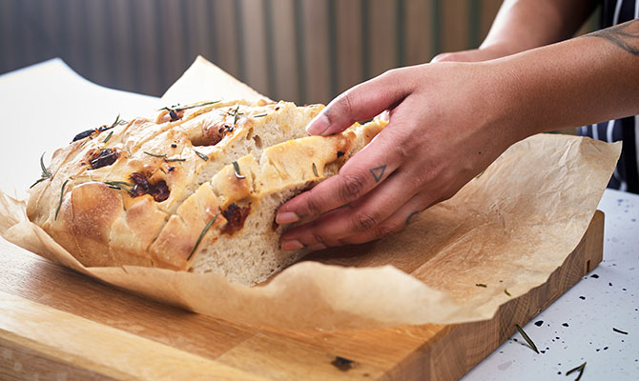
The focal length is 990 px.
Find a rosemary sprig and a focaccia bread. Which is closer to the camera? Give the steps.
Rosemary sprig: at (187, 107), depth ≈ 71.2 cm
Focaccia bread: at (190, 187), depth ≈ 62.9 cm
Depths: 62.9 < 71.2
Closer: focaccia bread
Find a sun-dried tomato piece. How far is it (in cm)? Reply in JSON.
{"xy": [149, 188], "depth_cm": 63.6}
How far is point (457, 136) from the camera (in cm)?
62.5
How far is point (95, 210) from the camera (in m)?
0.63
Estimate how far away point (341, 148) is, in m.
0.67
